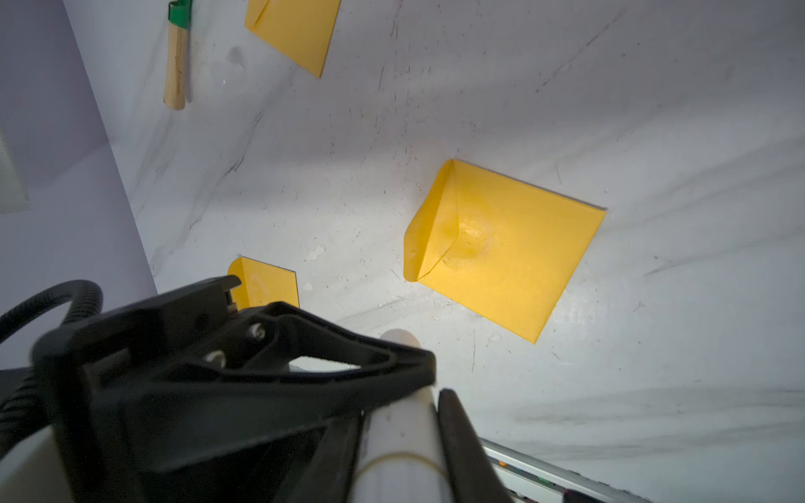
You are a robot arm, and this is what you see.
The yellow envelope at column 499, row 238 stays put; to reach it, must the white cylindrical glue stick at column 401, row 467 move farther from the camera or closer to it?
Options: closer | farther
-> farther
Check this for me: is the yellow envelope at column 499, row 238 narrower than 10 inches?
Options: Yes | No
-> Yes
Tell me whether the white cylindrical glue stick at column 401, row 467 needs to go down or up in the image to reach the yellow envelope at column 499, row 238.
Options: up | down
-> up
